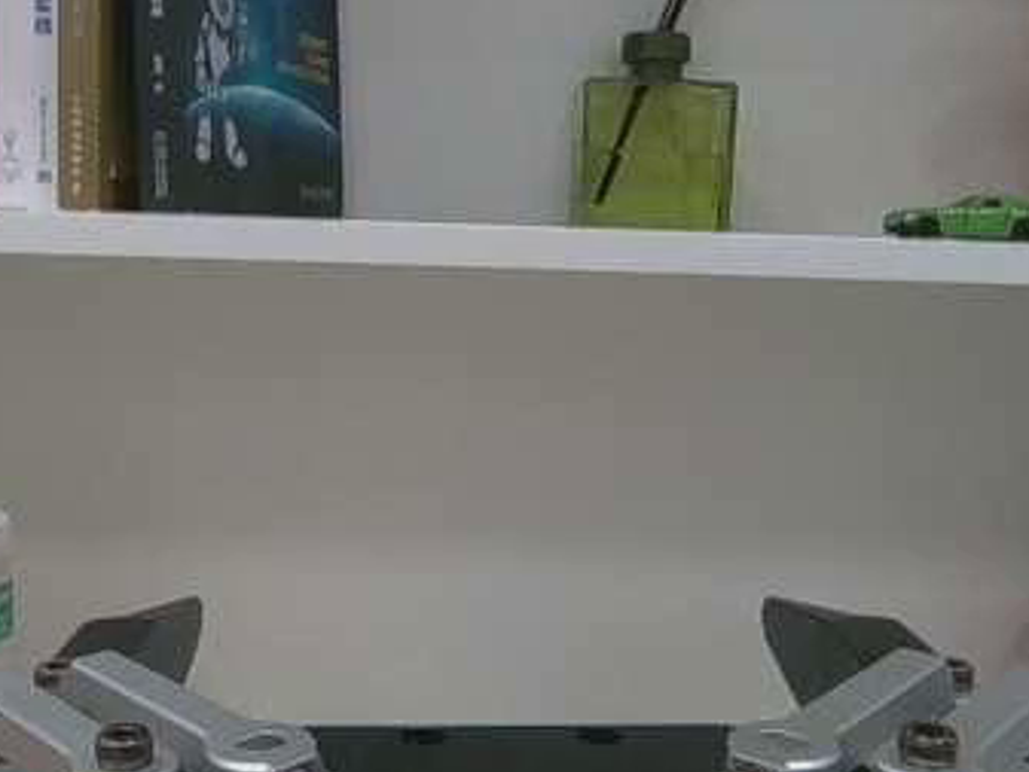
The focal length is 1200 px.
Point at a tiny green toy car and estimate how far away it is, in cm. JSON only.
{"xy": [990, 215], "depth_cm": 61.4}
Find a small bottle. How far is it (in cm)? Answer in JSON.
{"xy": [651, 132], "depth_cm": 70.5}
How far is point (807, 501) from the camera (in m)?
0.770
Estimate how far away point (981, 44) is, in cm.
74.4
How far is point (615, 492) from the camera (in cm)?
76.5
